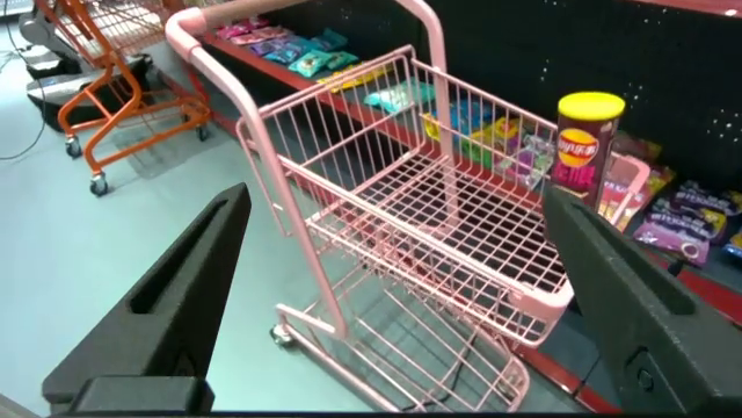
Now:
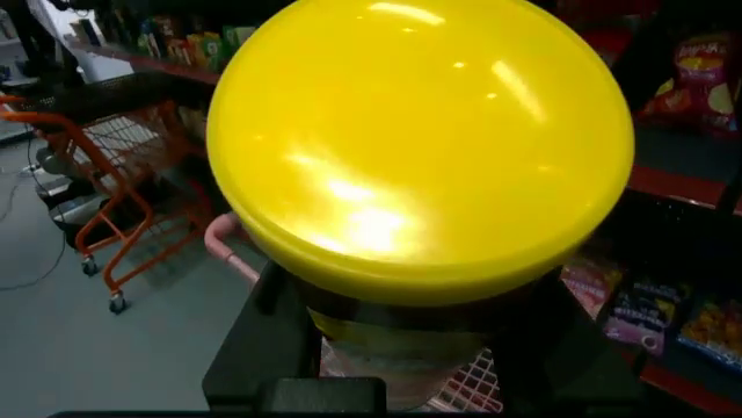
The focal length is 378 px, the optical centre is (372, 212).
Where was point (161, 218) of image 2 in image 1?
[155, 107]
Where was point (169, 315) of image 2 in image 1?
[152, 202]
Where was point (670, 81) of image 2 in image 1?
out of view
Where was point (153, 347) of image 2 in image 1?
[132, 232]
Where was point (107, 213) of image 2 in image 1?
[94, 91]
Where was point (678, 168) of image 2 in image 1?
out of view
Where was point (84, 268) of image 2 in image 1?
[67, 149]
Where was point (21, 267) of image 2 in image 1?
[1, 142]
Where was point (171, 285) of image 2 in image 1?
[157, 174]
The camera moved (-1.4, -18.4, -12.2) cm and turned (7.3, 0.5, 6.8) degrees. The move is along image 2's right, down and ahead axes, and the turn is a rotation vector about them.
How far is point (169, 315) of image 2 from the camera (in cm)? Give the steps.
In image 1: (152, 202)
Lens distortion: small
Without the rotation = (152, 202) rotated by (-7.3, -0.5, -6.8) degrees = (149, 277)
Shift in y = 277 − 315 = -38 px
Pixels from centre = 277 − 212 = 65 px
Depth = (focal length × move down − pixels from centre × move ahead) ÷ shift = (378 × (-18.4) − 65 × (-12.2)) ÷ (-38) = (-6955.2 − (-793)) ÷ (-38) = -6162.2 ÷ (-38) = 162.2 cm
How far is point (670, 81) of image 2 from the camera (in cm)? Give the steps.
In image 1: out of view, so can't triangulate
Depth by eye ≈ 68.7 cm
